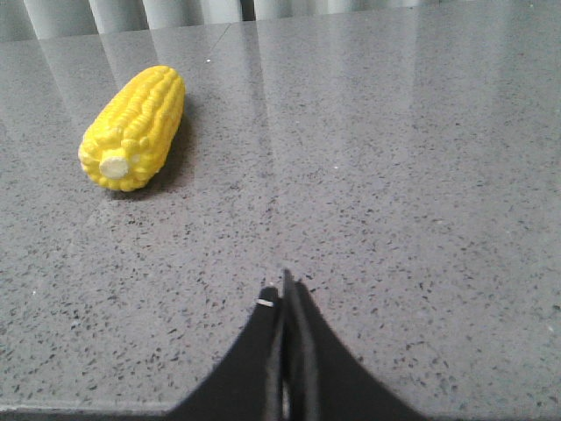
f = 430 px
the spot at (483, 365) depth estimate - 0.154 meters
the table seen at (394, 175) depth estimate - 0.264 meters
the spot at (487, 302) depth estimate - 0.177 meters
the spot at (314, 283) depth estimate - 0.195 meters
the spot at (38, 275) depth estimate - 0.220 meters
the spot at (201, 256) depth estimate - 0.219 meters
